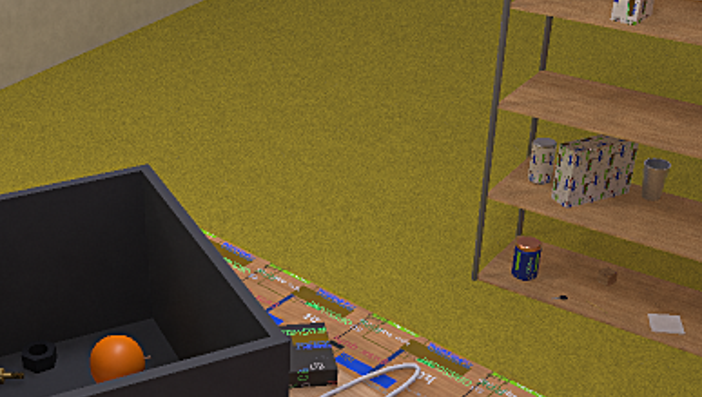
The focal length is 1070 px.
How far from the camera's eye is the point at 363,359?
132.7 centimetres

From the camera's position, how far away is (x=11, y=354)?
129.9 cm

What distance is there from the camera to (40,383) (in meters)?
1.252

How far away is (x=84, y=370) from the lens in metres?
1.277

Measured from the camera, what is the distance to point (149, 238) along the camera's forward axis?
4.297 feet

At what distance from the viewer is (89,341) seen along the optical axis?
133.0cm

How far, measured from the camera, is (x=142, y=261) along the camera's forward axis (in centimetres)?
133.5

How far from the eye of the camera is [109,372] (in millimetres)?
1177
